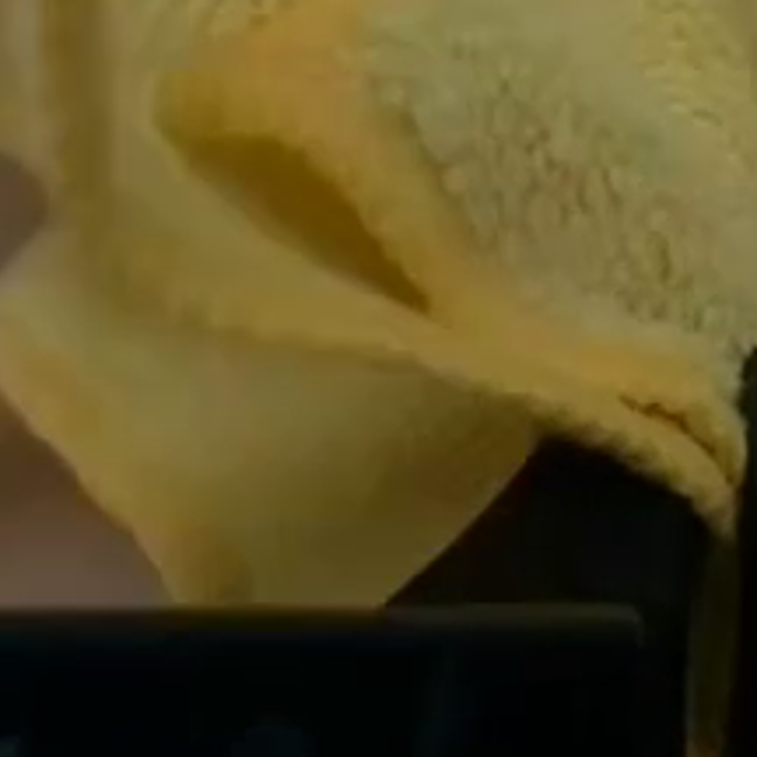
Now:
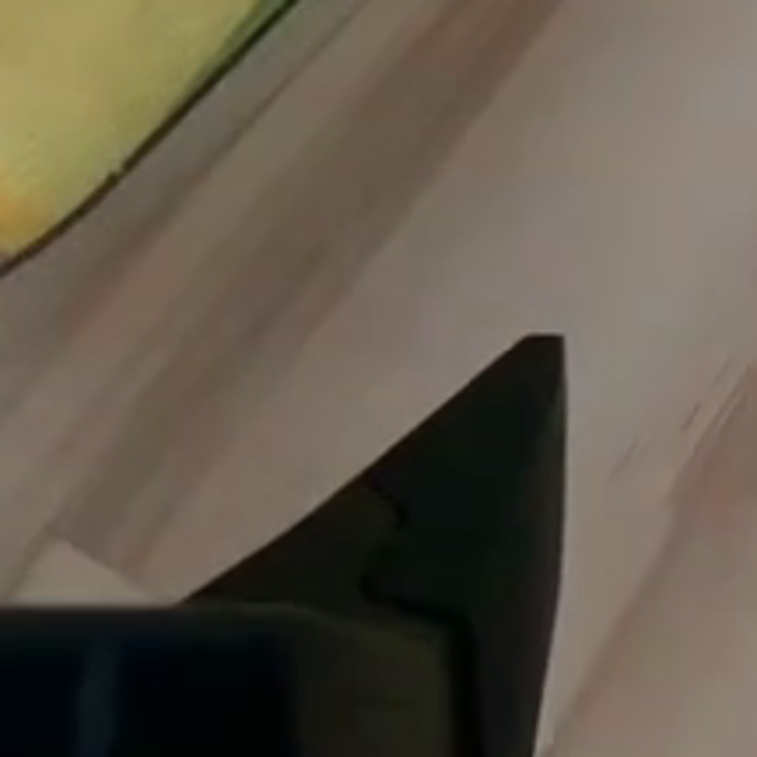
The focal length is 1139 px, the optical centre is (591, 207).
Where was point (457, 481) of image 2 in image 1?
on the gripper
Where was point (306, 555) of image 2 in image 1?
on the gripper
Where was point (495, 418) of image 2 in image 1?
on the gripper
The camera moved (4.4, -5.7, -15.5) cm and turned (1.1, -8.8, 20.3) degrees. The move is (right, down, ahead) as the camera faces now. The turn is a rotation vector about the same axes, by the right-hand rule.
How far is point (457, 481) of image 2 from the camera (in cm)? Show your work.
Same point in image 1: it moves with the camera, so can't triangulate
Estimated depth ≈ 7.4 cm
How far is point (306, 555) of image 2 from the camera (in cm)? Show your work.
Same point in image 1: it moves with the camera, so can't triangulate
Estimated depth ≈ 6.5 cm
